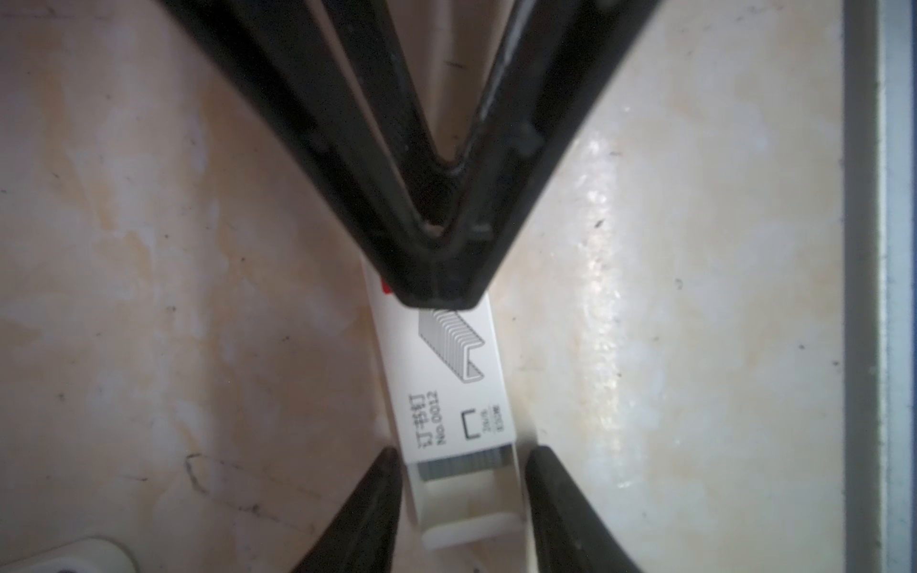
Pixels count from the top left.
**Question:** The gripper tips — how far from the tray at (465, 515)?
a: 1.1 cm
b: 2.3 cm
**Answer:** a

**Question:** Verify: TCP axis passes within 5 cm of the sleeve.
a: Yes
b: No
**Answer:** a

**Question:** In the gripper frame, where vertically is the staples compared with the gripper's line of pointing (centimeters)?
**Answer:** up: 0.3 cm

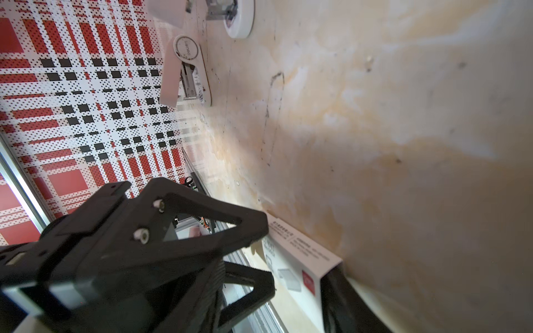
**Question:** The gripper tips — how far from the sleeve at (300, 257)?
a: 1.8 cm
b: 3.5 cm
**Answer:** a

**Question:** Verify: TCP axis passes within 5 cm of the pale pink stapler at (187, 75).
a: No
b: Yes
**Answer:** a

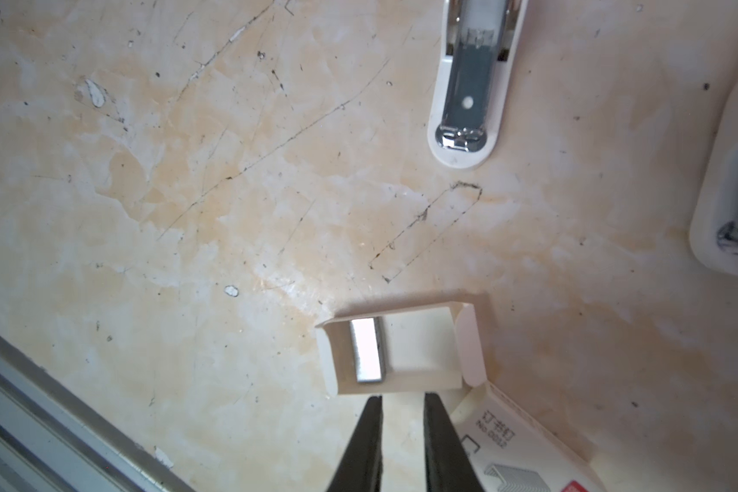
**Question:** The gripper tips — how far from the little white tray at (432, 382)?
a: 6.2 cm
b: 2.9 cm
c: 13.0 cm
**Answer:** b

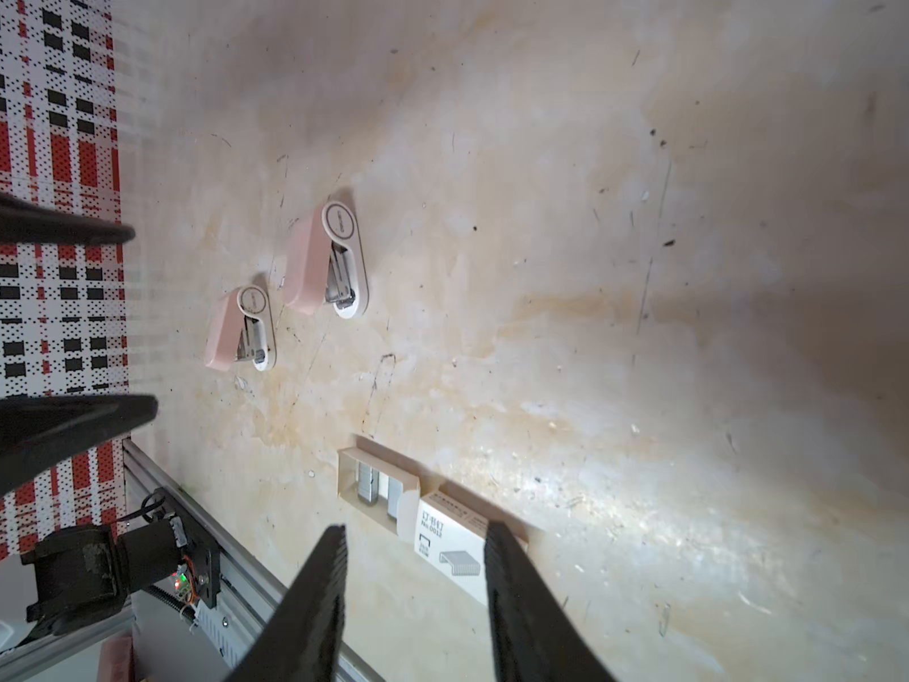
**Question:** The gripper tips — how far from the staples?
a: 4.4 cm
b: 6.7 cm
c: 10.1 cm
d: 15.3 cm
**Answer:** d

